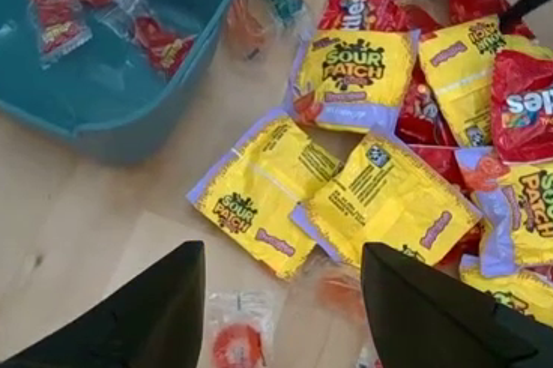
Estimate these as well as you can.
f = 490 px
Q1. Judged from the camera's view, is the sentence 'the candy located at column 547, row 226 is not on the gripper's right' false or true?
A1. false

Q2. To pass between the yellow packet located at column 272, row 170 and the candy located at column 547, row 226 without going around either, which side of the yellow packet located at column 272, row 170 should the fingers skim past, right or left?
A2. right

